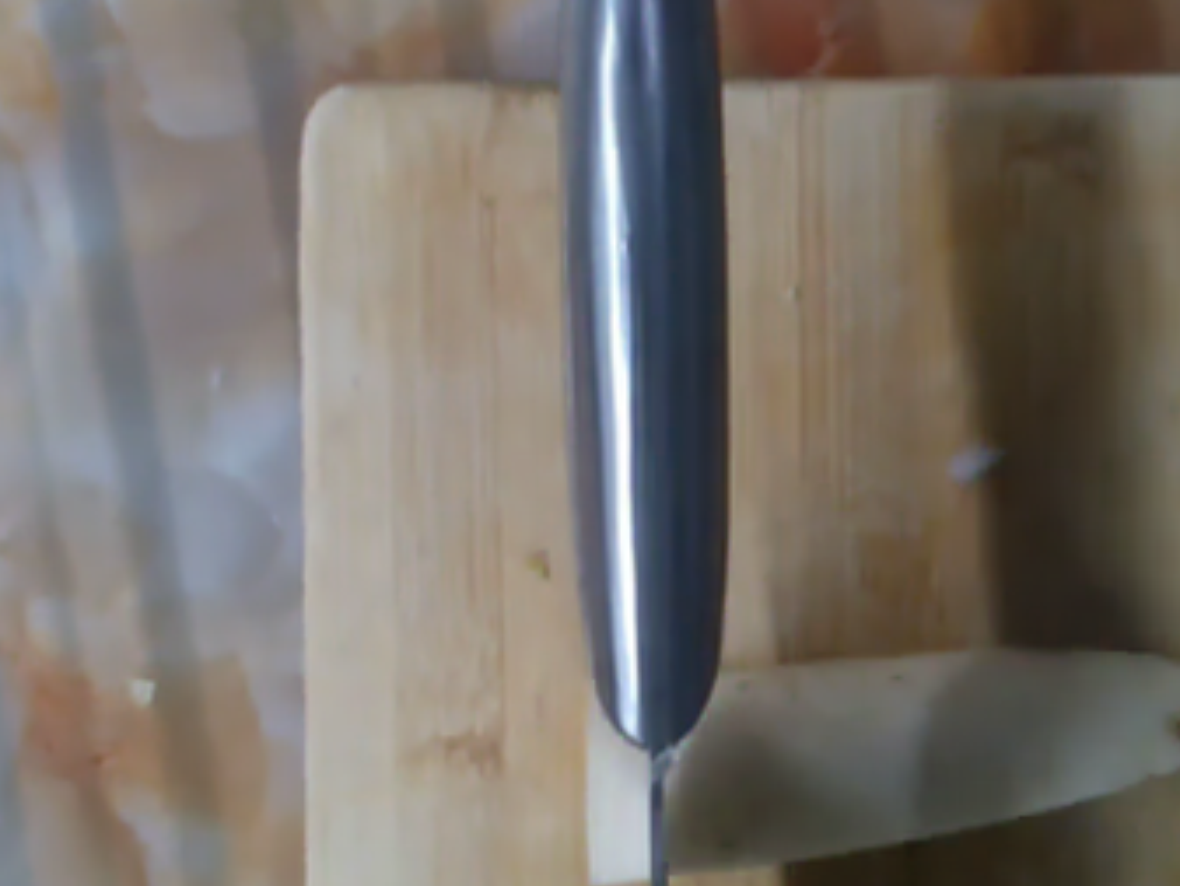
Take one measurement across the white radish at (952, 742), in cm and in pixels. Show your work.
Physical size ≈ 3.4 cm
Endpoints: (941, 654), (963, 831)
Apparent size = √((963 − 941)² + (831 − 654)²) = 178 px
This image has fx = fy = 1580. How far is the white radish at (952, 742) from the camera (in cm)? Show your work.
Depth = focal length × physical size ÷ apparent size = 1580 × 3.4 ÷ 178 = 30.2 cm
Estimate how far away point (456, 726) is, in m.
0.31
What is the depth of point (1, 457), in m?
0.33
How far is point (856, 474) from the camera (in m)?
0.31
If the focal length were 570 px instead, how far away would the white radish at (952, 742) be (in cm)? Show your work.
Depth = focal length × physical size ÷ apparent size = 570 × 3.4 ÷ 178 = 10.9 cm
